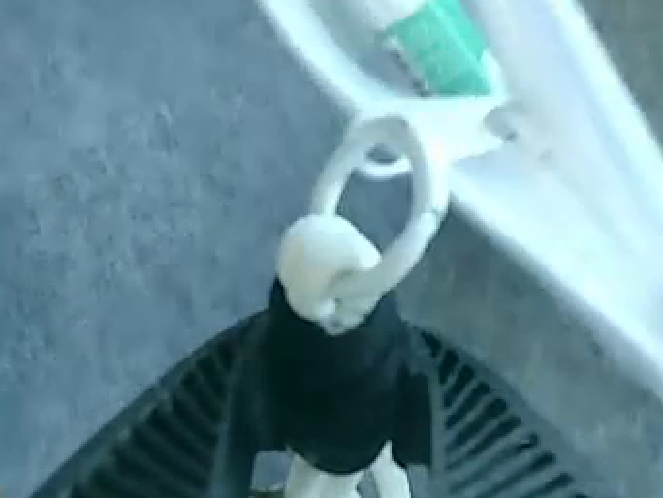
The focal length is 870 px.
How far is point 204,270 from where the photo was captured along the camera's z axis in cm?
30.7

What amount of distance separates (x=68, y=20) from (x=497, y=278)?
0.722 ft

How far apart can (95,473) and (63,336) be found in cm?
21.2

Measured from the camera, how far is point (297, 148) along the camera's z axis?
334 millimetres

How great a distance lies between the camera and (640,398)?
10.68 inches

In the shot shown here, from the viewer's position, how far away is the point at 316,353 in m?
0.114

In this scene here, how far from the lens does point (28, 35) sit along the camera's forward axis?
0.378m

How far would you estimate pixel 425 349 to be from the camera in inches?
4.77

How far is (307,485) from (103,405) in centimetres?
16.8

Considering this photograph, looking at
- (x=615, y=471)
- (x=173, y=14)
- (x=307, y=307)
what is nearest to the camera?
(x=307, y=307)

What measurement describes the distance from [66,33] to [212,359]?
29.8cm

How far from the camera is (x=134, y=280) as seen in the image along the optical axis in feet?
1.006

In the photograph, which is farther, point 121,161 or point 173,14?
point 173,14

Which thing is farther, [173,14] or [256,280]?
[173,14]

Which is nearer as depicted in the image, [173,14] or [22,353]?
[22,353]

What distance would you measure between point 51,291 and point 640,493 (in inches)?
7.86

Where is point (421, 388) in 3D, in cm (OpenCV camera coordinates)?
(1.2, 1.8, 11.5)

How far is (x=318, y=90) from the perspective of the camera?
1.150ft

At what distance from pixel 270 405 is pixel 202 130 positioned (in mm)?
236

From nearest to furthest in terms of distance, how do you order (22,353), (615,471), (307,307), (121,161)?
1. (307,307)
2. (615,471)
3. (22,353)
4. (121,161)

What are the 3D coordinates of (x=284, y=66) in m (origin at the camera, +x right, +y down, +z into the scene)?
(-0.020, -0.076, 0.359)

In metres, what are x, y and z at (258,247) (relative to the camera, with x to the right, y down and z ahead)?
(-0.026, -0.001, 0.311)

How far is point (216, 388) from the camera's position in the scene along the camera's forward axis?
0.370 feet
